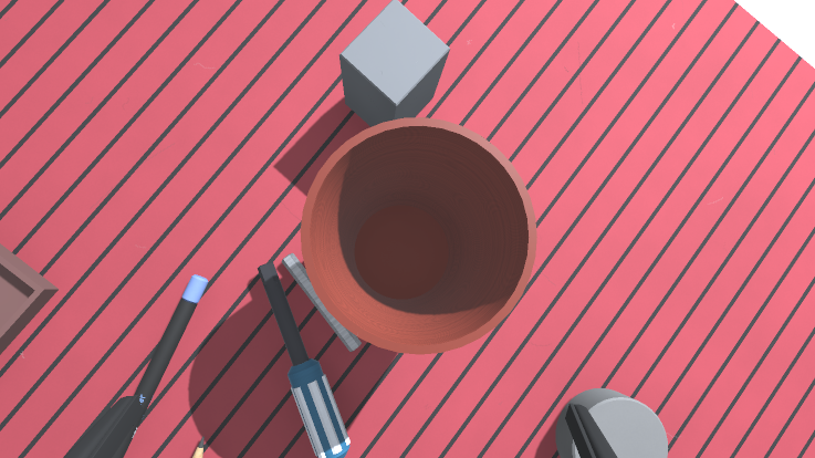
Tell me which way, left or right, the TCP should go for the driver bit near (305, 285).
Left
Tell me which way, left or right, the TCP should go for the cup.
Right
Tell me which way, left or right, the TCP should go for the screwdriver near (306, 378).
Left
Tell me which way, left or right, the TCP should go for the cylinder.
Right
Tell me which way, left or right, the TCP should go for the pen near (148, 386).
Left
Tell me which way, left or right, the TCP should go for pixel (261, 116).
Left
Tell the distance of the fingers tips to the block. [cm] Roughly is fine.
15 centimetres
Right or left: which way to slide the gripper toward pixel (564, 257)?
Right
